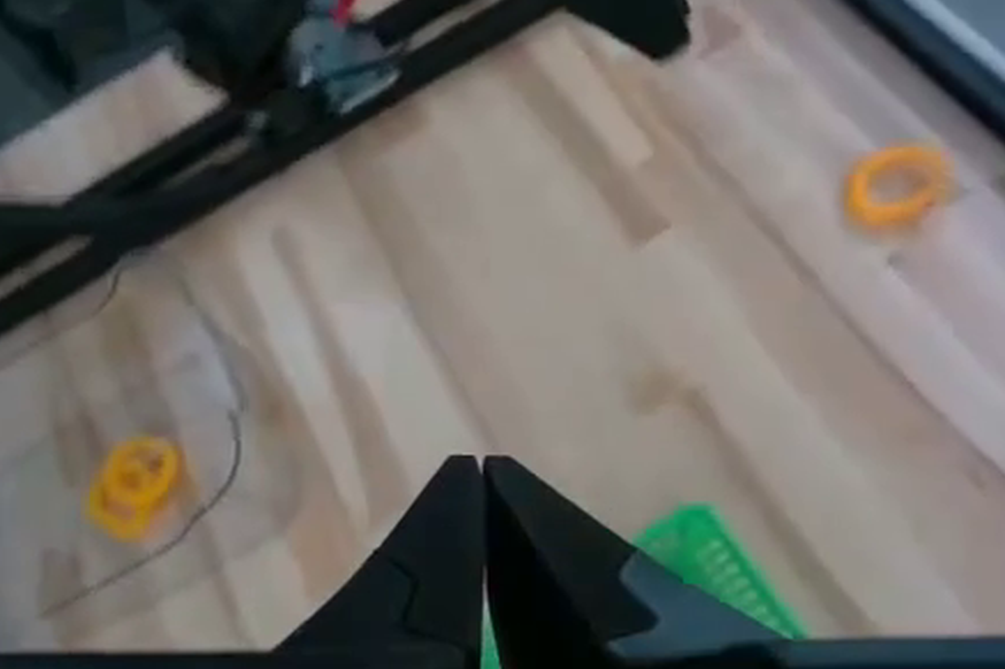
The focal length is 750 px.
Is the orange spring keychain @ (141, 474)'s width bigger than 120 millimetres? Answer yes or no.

No

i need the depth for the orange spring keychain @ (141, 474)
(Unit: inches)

19.6

